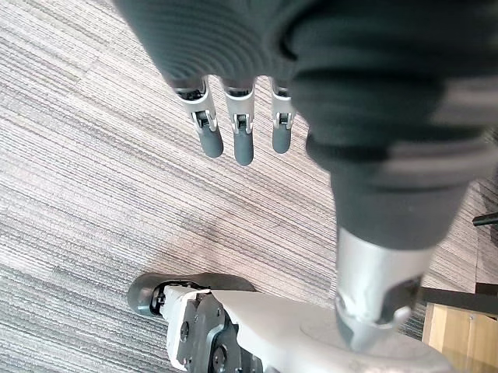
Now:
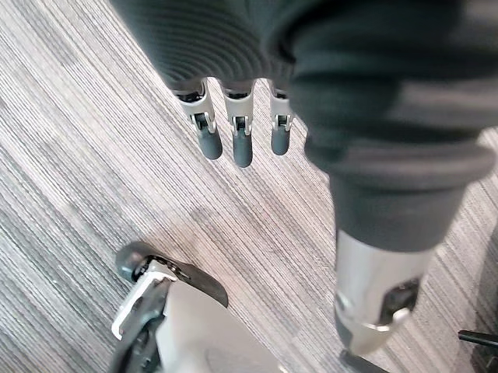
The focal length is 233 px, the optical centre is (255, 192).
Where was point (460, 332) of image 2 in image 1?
[473, 219]
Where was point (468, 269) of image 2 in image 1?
hidden
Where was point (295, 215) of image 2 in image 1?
[284, 181]
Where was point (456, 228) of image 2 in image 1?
hidden
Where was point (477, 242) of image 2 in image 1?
hidden
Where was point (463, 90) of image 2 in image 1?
on the gripper
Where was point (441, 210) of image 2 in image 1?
on the gripper
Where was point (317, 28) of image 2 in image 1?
on the gripper
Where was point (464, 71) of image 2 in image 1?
on the gripper
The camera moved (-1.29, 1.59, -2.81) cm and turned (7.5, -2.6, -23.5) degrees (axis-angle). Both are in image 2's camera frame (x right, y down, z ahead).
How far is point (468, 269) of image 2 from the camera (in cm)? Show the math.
Same point in image 1: hidden, so can't triangulate
Depth by eye ≈ 58.8 cm
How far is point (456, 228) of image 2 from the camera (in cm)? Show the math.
Same point in image 1: hidden, so can't triangulate
Depth by eye ≈ 59.8 cm
